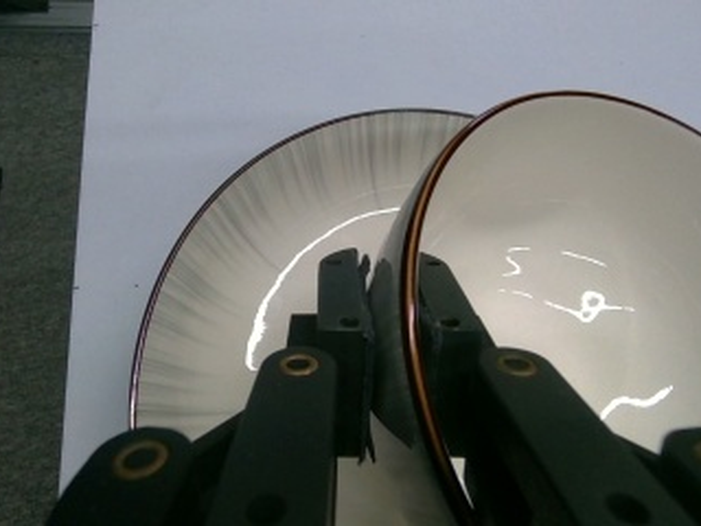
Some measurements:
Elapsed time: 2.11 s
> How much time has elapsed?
The elapsed time is 2.11 s.
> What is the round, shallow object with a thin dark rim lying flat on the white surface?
It is a plate.
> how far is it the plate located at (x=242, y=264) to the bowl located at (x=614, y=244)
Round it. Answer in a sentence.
From the plate located at (x=242, y=264) to the bowl located at (x=614, y=244) it is 11cm.
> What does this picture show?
A dark gripper is holding a glossy, pale bowl with a brown rim by its edge, above a matching plate on a white surface.
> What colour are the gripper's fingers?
The gripper's fingers are black.
